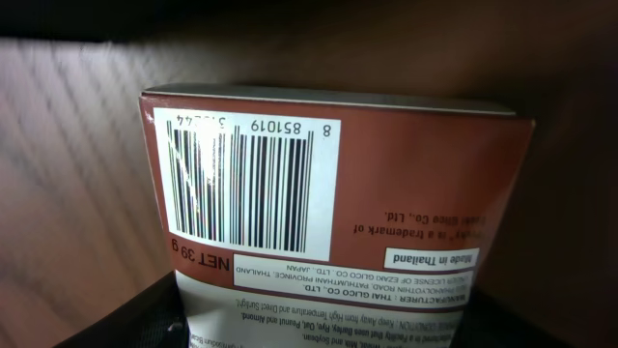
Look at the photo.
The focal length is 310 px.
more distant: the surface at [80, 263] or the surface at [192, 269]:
The surface at [80, 263]
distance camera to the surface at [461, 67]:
9.1 cm
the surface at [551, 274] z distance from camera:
11.2 cm
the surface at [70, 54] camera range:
9.3 cm
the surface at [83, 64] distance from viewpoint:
9.4 cm
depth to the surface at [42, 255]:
11.8 cm
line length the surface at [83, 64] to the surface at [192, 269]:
7.3 cm
